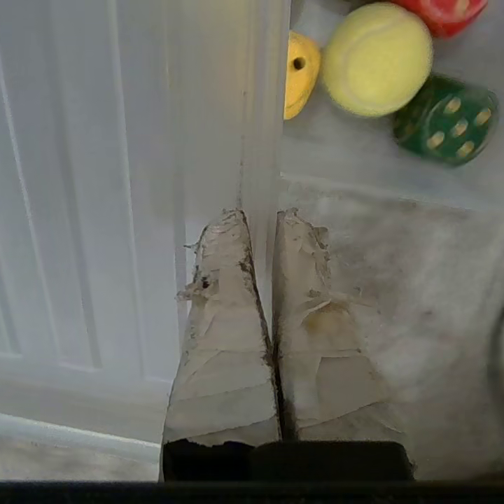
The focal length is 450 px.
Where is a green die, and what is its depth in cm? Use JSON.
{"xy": [444, 120], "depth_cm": 29.7}
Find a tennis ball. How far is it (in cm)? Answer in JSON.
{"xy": [376, 59], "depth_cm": 27.7}
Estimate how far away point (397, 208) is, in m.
0.370
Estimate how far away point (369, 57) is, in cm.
27.7
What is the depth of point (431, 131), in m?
0.299
